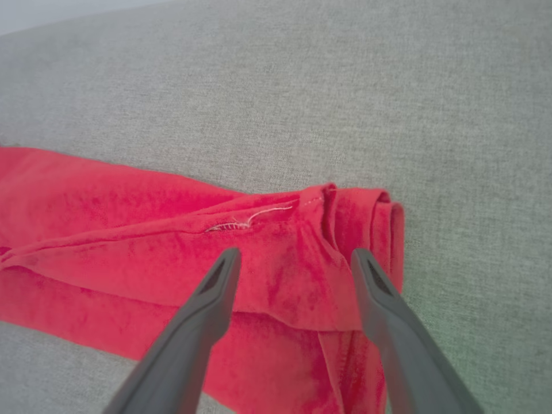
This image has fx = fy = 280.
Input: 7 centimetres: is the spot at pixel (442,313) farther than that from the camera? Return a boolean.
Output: true
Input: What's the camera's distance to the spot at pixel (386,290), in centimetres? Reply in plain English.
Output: From where the picture was taken, the spot at pixel (386,290) is about 8.2 centimetres away.
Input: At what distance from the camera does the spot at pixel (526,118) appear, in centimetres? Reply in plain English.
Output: The estimated depth of the spot at pixel (526,118) from the camera is 14.9 centimetres.
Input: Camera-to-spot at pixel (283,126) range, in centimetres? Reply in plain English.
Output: Measured from the camera, the spot at pixel (283,126) is 18.7 centimetres away.
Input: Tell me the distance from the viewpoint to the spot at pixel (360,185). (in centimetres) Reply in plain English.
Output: The spot at pixel (360,185) sits 15.7 centimetres from the camera.
